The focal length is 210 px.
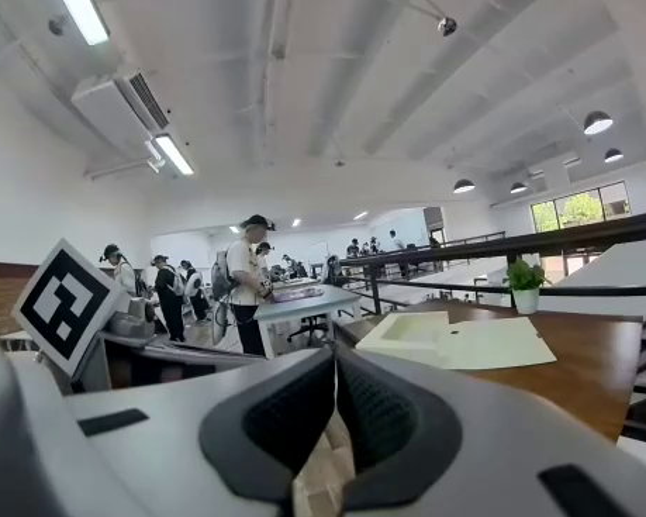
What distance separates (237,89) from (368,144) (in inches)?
114.92

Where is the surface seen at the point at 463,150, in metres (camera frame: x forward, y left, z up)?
(4.260, -3.486, 2.670)

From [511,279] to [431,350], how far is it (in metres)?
0.481

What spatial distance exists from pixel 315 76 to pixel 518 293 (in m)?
3.237

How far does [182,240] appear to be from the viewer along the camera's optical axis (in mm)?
4449

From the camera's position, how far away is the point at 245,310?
175.2 cm

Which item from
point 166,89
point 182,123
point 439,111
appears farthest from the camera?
point 439,111

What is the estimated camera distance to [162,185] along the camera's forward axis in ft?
12.552

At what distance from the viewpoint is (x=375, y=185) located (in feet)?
15.217

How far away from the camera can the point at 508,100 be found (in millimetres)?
2536

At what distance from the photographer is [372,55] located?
1966 mm

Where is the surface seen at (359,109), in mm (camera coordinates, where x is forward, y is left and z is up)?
(3114, -606, 2553)

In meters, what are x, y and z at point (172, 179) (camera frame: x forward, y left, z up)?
(3.863, 3.240, 1.632)

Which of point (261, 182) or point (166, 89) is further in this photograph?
point (261, 182)

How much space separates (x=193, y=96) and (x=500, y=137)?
621.4 cm

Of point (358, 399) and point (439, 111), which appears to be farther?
point (439, 111)

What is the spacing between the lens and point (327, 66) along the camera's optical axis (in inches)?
85.69

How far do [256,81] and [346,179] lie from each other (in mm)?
2814

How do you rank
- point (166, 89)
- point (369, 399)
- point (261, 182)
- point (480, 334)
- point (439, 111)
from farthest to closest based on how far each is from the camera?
point (261, 182)
point (439, 111)
point (166, 89)
point (480, 334)
point (369, 399)

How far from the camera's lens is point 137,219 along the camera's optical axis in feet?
11.786

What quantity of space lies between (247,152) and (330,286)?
325.7 cm

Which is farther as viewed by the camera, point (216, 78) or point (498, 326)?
point (216, 78)

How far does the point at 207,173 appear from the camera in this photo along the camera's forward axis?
4.017 m
